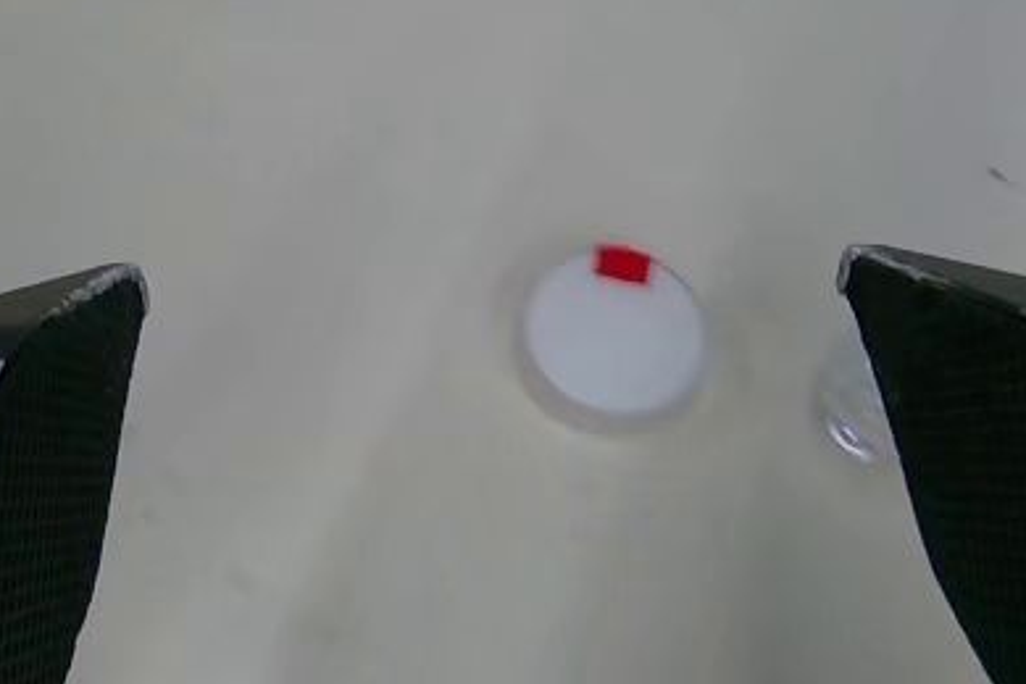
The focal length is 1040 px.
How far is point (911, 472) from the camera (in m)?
0.093
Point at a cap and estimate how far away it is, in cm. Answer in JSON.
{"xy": [616, 338], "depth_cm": 20.7}
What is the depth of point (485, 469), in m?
0.200
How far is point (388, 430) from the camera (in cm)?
20.5
